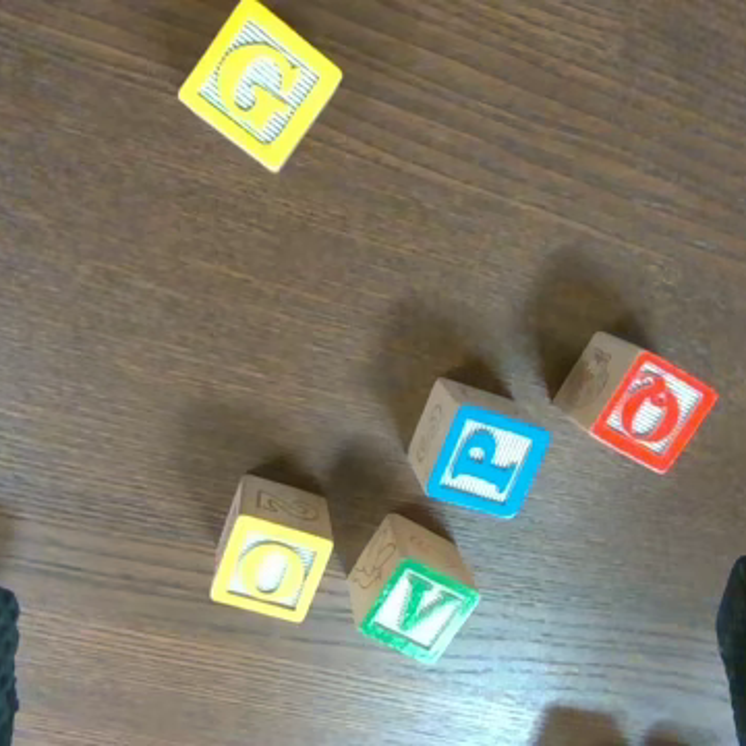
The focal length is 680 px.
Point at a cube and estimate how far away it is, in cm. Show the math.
Position in the image: (260, 83)
Opposite edges: (210, 46), (311, 121)
Apparent size = sqrt((311 - 210)^2 + (121 - 46)^2) = 126 px
Physical size: about 3.0 cm
Depth = focal length * physical size / apparent size = 680 * 3.0 / 126 = 16.2 cm
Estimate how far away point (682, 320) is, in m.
0.23
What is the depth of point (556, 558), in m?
0.25
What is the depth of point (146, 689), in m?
0.24
